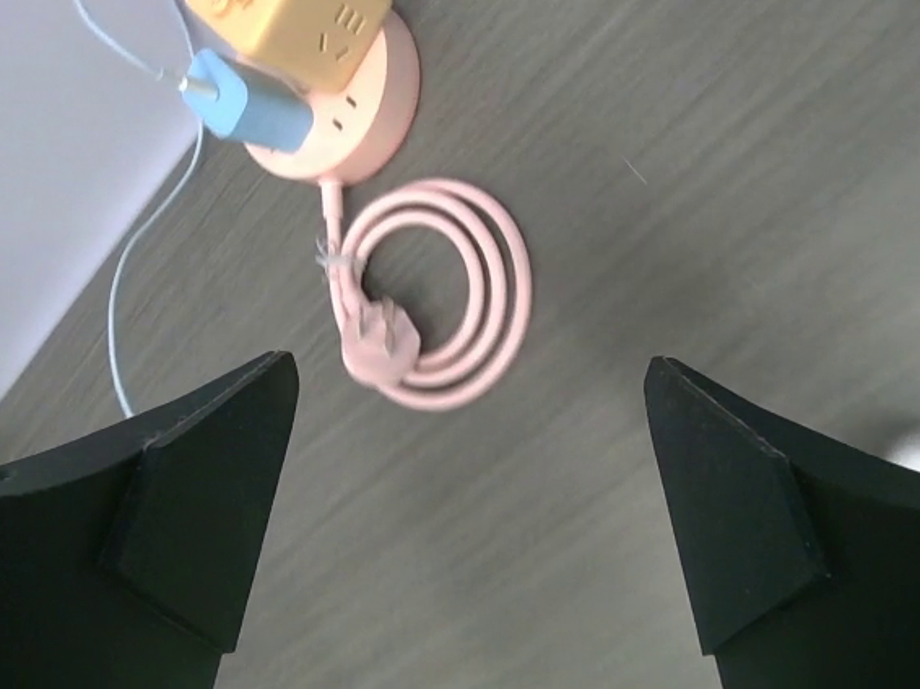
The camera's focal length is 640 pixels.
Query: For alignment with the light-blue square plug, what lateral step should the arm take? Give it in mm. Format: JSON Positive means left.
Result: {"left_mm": 97}
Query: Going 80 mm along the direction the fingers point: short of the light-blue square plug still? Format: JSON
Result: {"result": true}
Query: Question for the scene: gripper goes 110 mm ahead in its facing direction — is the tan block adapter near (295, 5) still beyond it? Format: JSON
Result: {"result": true}
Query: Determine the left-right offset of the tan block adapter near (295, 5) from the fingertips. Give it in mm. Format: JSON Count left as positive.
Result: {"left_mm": 71}
